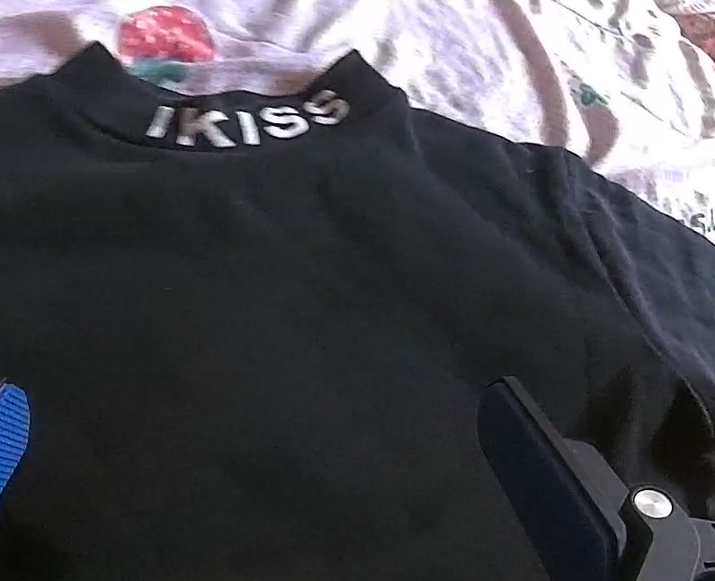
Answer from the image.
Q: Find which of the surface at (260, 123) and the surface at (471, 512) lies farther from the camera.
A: the surface at (260, 123)
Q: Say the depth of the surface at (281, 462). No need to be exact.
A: approximately 175 millimeters
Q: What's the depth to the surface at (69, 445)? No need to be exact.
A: approximately 152 millimeters
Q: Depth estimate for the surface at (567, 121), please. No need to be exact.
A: approximately 318 millimeters
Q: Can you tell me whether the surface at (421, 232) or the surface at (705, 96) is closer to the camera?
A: the surface at (421, 232)
